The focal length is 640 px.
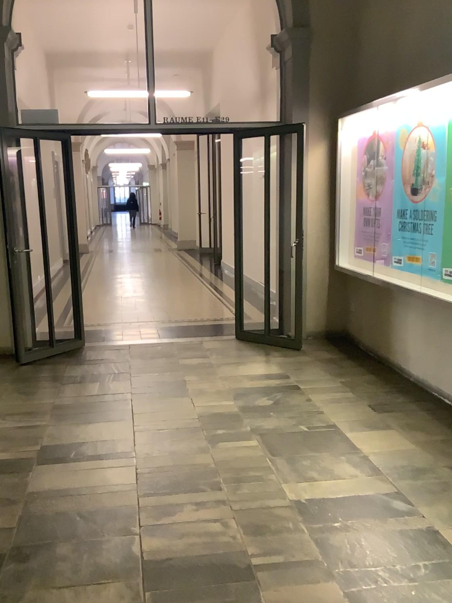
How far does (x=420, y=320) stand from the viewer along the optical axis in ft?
16.0

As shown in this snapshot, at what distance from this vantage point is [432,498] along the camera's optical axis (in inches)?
126

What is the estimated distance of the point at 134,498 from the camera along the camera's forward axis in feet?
10.6

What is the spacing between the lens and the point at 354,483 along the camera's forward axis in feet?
11.1

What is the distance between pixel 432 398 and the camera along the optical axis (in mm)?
4679

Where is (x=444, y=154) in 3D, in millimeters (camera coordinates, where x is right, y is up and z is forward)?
(1475, 987, 4421)

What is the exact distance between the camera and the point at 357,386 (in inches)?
196

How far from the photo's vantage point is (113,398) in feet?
15.8

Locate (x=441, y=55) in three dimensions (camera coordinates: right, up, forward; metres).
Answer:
(1.45, 1.65, 4.42)

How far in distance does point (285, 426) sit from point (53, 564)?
1.96 meters

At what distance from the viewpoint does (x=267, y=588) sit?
2.47 metres

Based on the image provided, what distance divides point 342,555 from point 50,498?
58.6 inches

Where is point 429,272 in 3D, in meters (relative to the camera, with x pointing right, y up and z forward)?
(1.46, 0.21, 4.68)

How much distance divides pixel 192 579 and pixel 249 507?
25.8 inches

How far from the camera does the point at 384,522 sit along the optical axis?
9.74ft
